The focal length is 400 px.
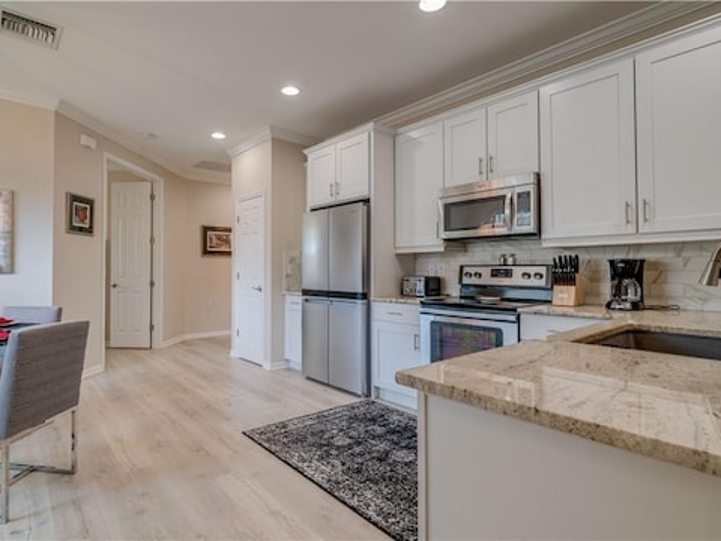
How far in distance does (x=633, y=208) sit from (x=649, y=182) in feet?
0.51

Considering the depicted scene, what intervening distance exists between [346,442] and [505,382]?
1957 mm

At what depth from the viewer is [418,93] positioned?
3684 millimetres

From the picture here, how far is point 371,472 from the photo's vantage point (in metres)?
2.23

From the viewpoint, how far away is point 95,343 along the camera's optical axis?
401 centimetres

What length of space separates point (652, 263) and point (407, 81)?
2.21 metres

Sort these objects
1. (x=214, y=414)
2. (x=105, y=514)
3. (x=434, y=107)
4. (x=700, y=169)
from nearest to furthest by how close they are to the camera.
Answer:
(x=105, y=514) → (x=700, y=169) → (x=214, y=414) → (x=434, y=107)

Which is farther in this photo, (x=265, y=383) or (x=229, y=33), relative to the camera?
(x=265, y=383)

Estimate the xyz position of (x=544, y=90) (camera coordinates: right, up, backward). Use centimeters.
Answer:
(121, 120, -284)

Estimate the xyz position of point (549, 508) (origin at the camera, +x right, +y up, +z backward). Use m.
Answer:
(0.34, -0.43, -0.78)

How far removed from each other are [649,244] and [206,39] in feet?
10.3

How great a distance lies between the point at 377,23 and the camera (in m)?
2.61

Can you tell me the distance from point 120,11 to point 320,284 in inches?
102

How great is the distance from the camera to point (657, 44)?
243 cm

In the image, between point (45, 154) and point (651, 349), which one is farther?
point (45, 154)

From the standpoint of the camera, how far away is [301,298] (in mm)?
4261

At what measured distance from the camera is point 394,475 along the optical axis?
221cm

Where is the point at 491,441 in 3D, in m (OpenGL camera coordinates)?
(0.26, -0.35, -0.85)

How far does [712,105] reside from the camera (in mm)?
2275

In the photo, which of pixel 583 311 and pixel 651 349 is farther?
pixel 583 311

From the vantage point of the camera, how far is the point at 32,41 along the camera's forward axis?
99.3 inches

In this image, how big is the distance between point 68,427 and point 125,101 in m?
2.83

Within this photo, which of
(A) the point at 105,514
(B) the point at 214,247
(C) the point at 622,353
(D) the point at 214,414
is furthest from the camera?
(B) the point at 214,247
